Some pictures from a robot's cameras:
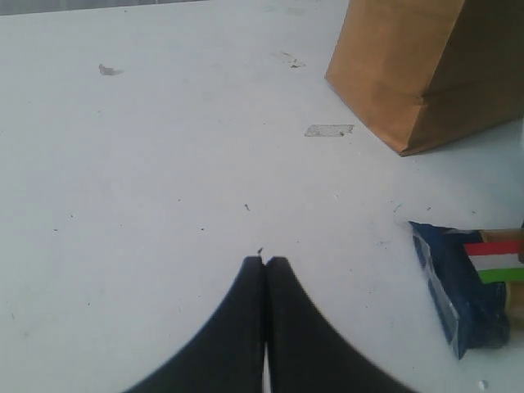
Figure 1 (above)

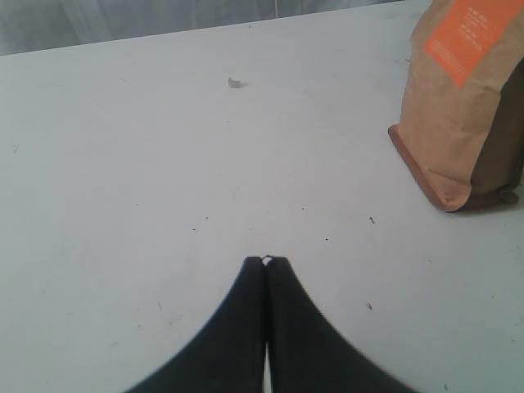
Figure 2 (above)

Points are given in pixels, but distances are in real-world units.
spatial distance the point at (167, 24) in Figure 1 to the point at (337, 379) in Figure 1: 62.0 cm
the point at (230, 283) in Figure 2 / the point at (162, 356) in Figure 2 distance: 6.4 cm
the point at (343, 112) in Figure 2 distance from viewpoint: 44.3 cm
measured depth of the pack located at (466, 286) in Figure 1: 24.2 cm
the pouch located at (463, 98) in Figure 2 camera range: 27.3 cm
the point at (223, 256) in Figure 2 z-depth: 30.8 cm
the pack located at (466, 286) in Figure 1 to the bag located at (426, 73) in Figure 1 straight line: 16.5 cm
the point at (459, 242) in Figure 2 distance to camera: 29.6 cm
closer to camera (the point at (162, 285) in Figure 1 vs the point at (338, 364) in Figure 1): the point at (338, 364) in Figure 1
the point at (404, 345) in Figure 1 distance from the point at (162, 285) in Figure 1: 15.1 cm
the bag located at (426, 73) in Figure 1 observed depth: 31.8 cm
